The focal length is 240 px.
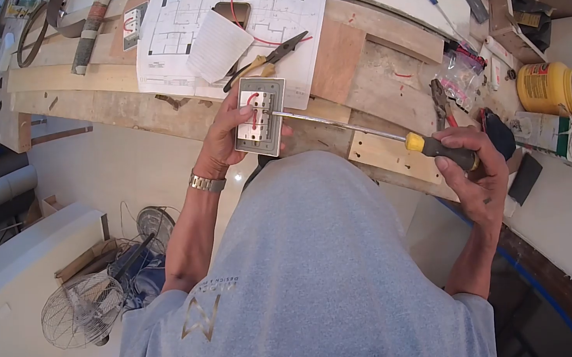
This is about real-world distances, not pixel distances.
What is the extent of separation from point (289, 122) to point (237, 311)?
1.385 feet

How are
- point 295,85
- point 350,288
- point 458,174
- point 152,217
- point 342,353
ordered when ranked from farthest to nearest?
1. point 152,217
2. point 295,85
3. point 458,174
4. point 350,288
5. point 342,353

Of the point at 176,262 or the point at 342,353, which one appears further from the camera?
the point at 176,262

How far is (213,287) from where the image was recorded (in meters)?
0.22

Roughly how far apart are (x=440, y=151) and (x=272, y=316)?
255 mm

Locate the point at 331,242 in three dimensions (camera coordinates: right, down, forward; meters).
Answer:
(0.048, 0.067, 0.243)

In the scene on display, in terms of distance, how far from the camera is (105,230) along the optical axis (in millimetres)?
1804

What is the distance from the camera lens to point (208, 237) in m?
0.41

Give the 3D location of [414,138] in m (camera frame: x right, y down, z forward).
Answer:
(0.153, -0.048, 0.254)

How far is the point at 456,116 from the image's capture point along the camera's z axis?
1.421 ft

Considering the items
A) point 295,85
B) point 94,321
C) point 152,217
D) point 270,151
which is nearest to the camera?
point 270,151

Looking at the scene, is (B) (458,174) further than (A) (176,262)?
No

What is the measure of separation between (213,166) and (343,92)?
0.921 ft

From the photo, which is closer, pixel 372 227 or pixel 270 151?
pixel 372 227

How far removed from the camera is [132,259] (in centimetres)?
137.5

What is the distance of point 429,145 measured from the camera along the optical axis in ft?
0.81

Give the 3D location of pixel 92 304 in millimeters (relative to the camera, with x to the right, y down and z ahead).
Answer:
(-1030, 660, 812)

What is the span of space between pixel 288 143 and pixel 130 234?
189.7cm

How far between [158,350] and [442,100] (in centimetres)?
63.8

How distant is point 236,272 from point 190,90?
0.41 metres

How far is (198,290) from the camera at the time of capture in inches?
8.91

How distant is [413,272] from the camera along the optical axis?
8.84 inches

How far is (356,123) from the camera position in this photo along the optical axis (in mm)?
511
